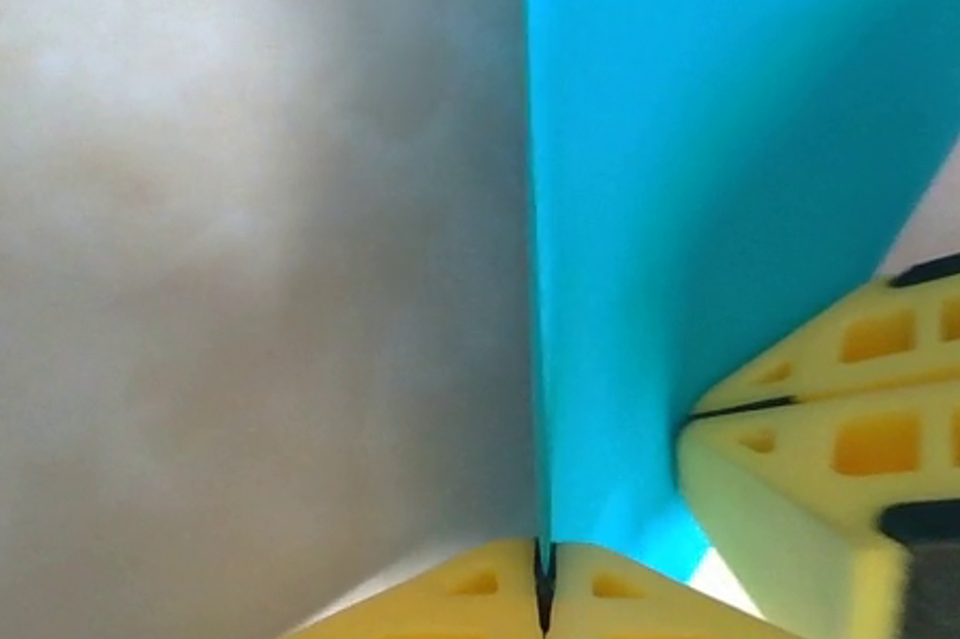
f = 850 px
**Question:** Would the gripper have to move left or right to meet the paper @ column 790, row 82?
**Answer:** Right

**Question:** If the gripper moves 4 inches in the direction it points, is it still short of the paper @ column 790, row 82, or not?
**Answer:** No

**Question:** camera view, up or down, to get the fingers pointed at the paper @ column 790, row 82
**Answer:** Up

